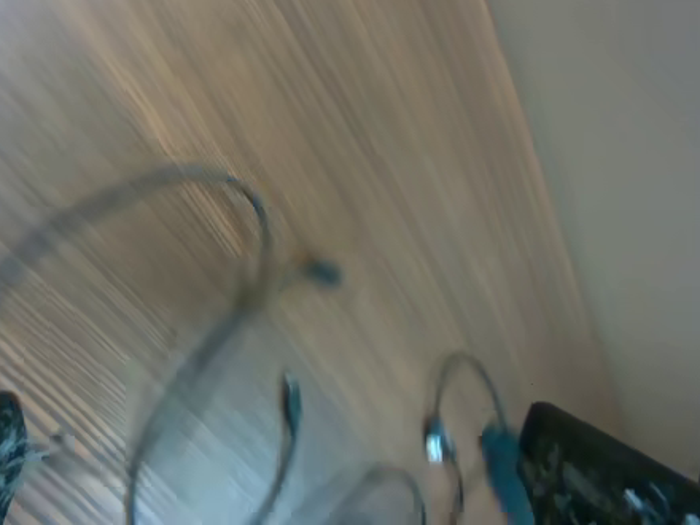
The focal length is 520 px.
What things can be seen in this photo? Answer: Several dark cables with connectors on a wood-grain surface, a plain grey area beside it, and dark gripper parts at the lower edges.
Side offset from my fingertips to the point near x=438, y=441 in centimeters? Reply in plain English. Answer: Relative to the jaws, the side-to-side position of the point near x=438, y=441 is 14.8 cm right.
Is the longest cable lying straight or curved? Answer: Curved in a loop
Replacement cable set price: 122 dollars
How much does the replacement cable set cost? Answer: 122 dollars
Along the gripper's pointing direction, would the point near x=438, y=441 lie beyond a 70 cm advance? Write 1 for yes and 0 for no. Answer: 0
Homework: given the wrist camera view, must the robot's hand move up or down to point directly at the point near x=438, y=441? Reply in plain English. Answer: For the jaws to point directly at the point near x=438, y=441, the camera frame direction is down.
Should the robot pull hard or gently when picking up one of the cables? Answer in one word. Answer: Gently
